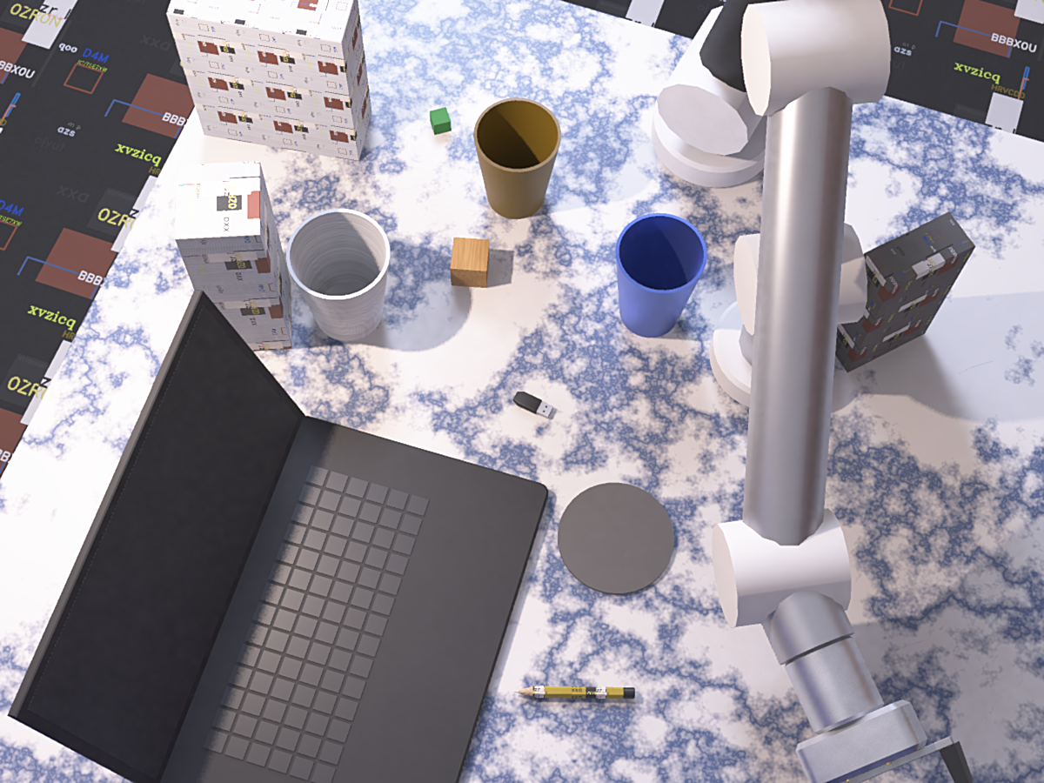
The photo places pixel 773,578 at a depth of 120 cm.
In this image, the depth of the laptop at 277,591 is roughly 133 cm.
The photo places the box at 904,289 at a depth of 131 cm.
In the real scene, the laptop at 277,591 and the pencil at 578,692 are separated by 27 cm, point to point.
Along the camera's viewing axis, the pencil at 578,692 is 131 cm out.
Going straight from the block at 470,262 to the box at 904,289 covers 40 cm.
